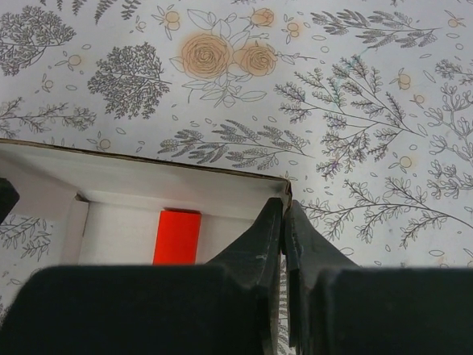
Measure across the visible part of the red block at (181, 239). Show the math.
Actual size: about 2.5 cm
Edges: (157, 236), (197, 241)
Size in pixels = sqrt((197 - 157)^2 + (241 - 236)^2) = 40 px
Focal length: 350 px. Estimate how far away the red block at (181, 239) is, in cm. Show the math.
Distance from the camera = focal length * actual size / size in pixels = 350 * 2.5 / 40 = 21.9 cm
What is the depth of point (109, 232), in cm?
23.7
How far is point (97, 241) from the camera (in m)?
0.237
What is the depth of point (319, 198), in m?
0.255
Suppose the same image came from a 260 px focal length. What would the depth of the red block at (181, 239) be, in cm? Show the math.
Distance from the camera = focal length * actual size / size in pixels = 260 * 2.5 / 40 = 16.2 cm
